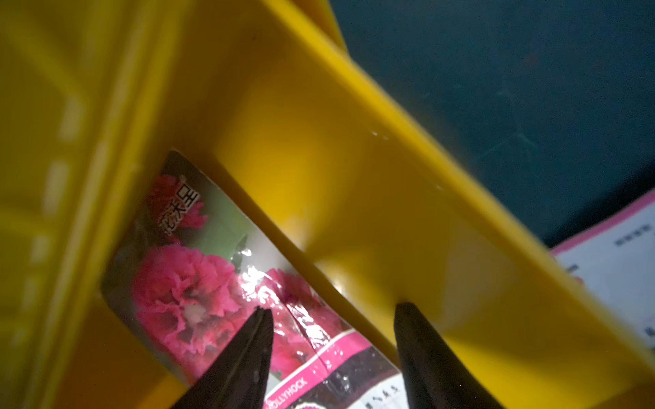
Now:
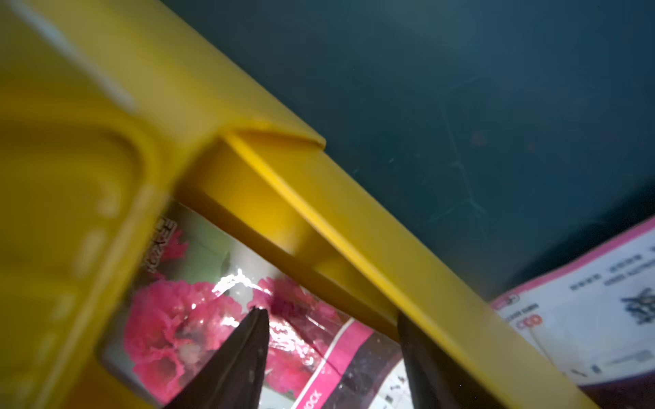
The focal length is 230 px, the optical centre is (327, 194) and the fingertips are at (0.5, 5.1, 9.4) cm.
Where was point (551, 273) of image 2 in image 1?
[593, 228]
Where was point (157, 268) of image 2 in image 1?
[173, 232]
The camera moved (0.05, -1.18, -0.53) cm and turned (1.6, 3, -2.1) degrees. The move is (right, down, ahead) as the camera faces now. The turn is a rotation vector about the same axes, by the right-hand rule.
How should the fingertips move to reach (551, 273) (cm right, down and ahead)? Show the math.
In image 1: (593, 228)
Lens distortion: small, but non-square pixels can throw off triangulation
Estimated depth ≈ 8.8 cm
Right of the camera = (x - centre x) * depth / focal length = (551 - 327) * 8.8 / 230 = 8.6 cm
Down from the camera = (y - centre y) * depth / focal length = (273 - 194) * 8.8 / 230 = 3.0 cm
From the fingertips = (right, down, depth) - fingertips = (8.6, 3.0, 8.8) - (0.5, 5.1, 9.4) = (8.1, -2.1, -0.6) cm
Between the fingers? no
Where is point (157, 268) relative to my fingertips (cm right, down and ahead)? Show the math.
In image 1: (173, 232)
Lens distortion: small, but non-square pixels can throw off triangulation
Estimated depth ≈ 11.2 cm
Right of the camera ≈ -8.3 cm
Down from the camera ≈ 3.4 cm
From the fingertips = (right, down, depth) - fingertips = (-8.3, 3.4, 11.2) - (0.5, 5.1, 9.4) = (-8.8, -1.7, 1.8) cm
Between the fingers? no
